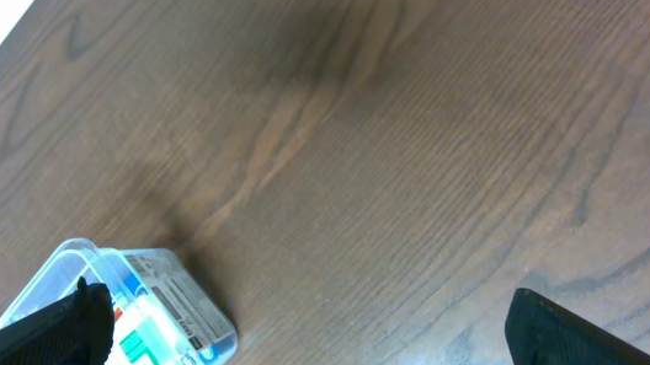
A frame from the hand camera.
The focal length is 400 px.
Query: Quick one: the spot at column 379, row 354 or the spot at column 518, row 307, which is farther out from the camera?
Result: The spot at column 379, row 354 sits farther back.
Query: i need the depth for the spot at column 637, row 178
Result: About 25.9 centimetres.
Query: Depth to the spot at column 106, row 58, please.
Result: Roughly 38.9 centimetres.
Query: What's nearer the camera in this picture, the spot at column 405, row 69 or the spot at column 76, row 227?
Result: The spot at column 405, row 69, I think.
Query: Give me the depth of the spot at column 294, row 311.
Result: Approximately 31.5 centimetres.
